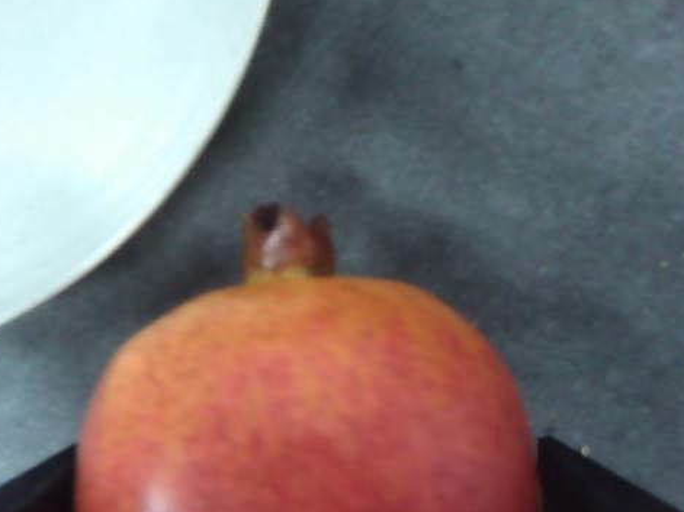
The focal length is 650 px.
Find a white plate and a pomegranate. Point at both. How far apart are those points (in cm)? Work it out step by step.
White plate: at (31, 102), depth ≈ 15.1 cm
Pomegranate: at (308, 454), depth ≈ 7.8 cm
Offset in the image plane ≈ 9.1 cm
Depth offset = 15.1 − 7.8 = 7.3 cm
Straight-line distance = √(offset in the image plane² + depth offset²) = √(9.1² + 7.3²) = 11.7 cm
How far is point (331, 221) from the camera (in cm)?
14.8
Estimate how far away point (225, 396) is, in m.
0.082
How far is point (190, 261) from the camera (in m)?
0.151
